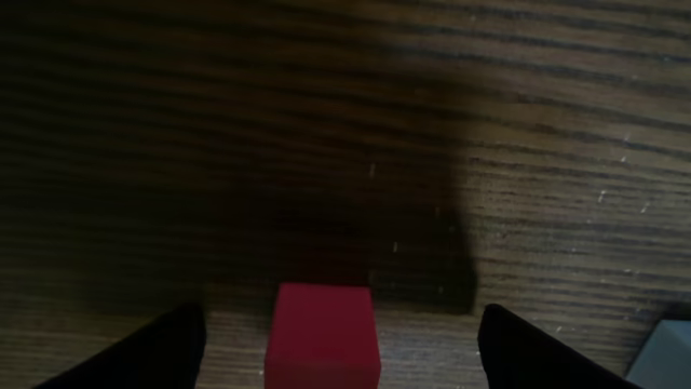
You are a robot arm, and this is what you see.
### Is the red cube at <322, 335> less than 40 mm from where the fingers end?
yes

